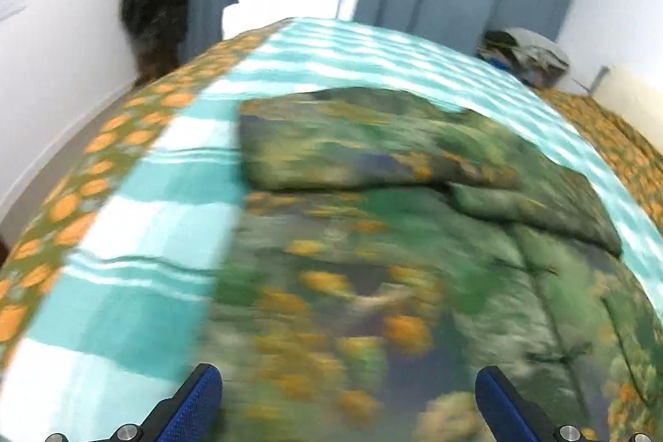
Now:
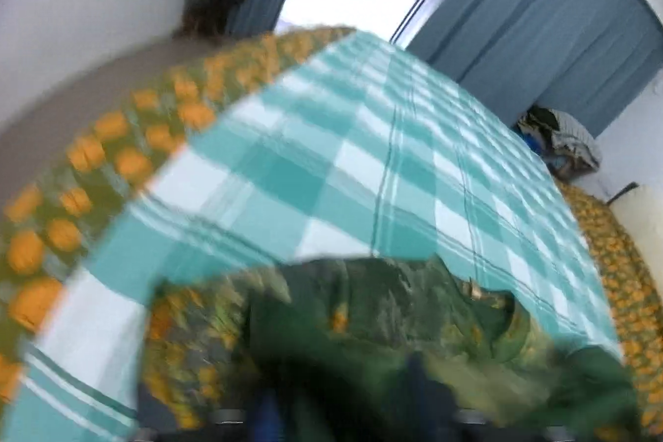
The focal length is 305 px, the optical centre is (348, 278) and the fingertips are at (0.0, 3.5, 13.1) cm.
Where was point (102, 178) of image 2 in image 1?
[117, 150]
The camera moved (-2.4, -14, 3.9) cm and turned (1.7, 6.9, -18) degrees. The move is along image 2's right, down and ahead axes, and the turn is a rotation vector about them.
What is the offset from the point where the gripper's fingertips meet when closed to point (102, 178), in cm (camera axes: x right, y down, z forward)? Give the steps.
Same point in image 1: (117, 150)
Lens distortion: too large to triangulate
Estimated depth ~ 20.0 cm
Right of the camera ~ -22.6 cm
Down from the camera ~ -9.2 cm
Offset = (right, down, depth) - fingertips = (-22.6, -9.2, 20.0) - (0.0, 3.5, 13.1) = (-22.6, -12.7, 6.9) cm
If I closed now, would that point be between the fingertips? no
